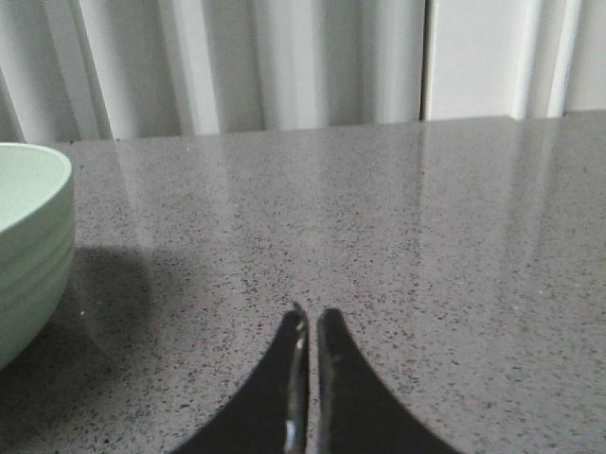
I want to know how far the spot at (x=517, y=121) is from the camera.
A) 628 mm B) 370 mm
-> A)
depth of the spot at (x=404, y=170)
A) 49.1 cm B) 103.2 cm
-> A)
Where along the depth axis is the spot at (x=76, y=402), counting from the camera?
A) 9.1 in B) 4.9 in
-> A)
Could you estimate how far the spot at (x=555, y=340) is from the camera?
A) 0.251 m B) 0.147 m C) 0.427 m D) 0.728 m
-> A)
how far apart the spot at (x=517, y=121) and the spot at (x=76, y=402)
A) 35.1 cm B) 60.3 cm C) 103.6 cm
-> B)
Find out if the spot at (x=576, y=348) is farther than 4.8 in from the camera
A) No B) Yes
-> B)
